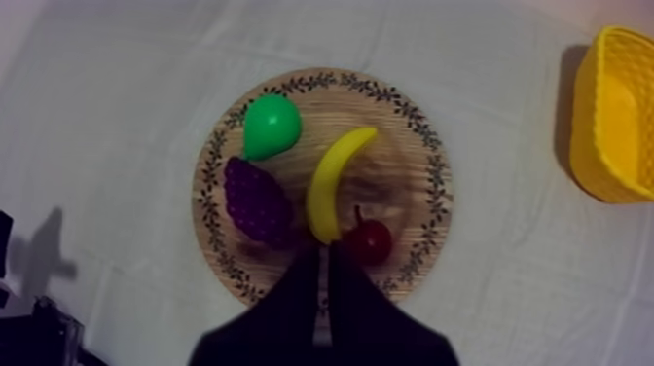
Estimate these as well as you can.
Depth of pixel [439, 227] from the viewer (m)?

0.413 m.

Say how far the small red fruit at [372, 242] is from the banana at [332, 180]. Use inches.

3.1 in.

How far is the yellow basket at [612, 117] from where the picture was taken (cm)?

43.6 cm.

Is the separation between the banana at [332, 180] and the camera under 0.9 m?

Yes.

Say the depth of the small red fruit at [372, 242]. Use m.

0.387 m.

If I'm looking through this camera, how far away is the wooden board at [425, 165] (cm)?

42.8 cm.

